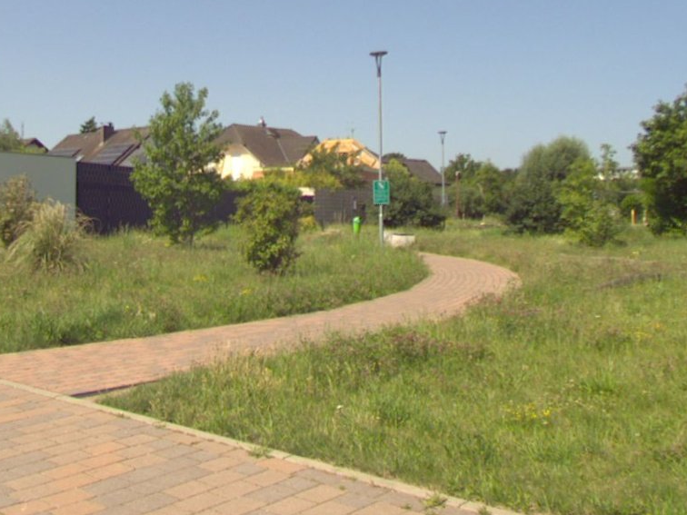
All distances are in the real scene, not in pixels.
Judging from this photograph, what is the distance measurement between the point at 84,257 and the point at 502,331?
8291 mm

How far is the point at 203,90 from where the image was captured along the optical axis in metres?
23.9

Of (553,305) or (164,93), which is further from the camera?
(164,93)

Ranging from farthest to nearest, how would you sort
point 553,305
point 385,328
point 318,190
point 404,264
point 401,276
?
point 318,190
point 404,264
point 401,276
point 553,305
point 385,328

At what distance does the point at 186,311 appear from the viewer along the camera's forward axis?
33.6 ft

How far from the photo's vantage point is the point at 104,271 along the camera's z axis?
15.0 meters

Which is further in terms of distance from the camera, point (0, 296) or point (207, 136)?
point (207, 136)

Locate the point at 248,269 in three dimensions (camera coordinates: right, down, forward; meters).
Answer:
(-1.82, 0.22, 17.31)

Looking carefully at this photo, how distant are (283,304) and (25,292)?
343 centimetres

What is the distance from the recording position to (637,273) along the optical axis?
57.2 ft

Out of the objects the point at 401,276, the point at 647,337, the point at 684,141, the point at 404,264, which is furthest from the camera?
the point at 684,141

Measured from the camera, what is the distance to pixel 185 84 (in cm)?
2298

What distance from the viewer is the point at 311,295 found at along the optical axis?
12003mm

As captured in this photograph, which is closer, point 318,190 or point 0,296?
point 0,296

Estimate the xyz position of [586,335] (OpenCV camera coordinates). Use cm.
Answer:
(198, 61, 836)

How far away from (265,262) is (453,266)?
735 centimetres

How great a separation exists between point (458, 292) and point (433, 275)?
4309mm

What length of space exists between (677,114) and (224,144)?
2080 cm

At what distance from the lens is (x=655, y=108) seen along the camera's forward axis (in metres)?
37.6

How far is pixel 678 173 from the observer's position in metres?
37.4

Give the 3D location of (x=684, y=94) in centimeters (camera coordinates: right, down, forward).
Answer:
(1238, -601, 3676)

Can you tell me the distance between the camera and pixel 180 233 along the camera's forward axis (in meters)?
23.5

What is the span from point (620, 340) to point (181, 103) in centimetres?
1686
